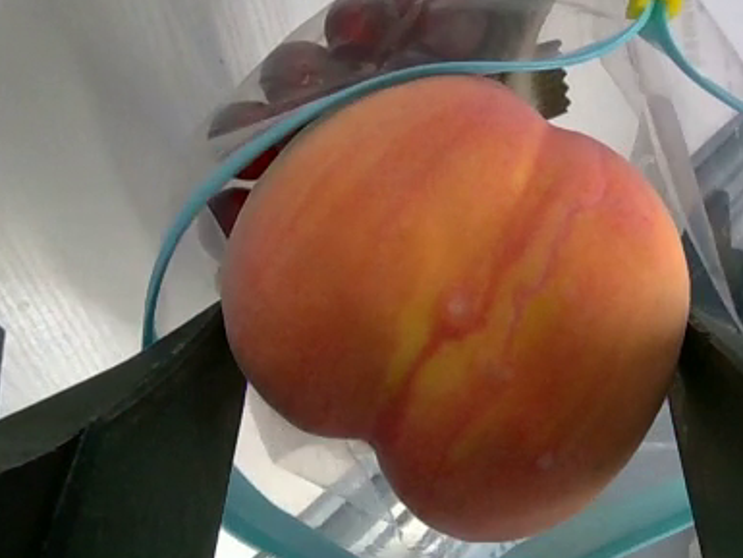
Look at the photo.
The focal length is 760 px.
Question: Exceeds 0.03 m in width: the peach?
Answer: Yes.

Question: the depth at the peach, in metres?
Answer: 0.107 m.

